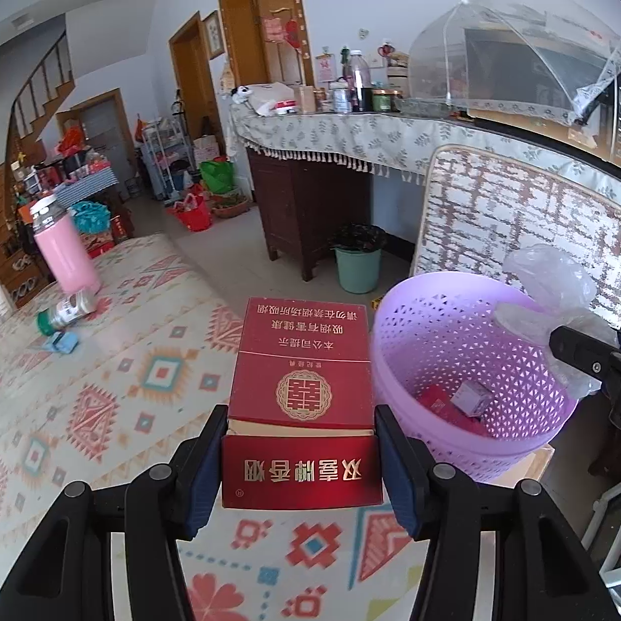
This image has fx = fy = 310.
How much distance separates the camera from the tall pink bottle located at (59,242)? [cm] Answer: 33.8 cm
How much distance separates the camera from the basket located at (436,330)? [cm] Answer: 35.5 cm
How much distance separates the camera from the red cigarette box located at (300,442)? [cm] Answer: 10.4 cm
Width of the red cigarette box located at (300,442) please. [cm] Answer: 5.4 cm
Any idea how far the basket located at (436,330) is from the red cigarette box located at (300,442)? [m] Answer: 0.304 m
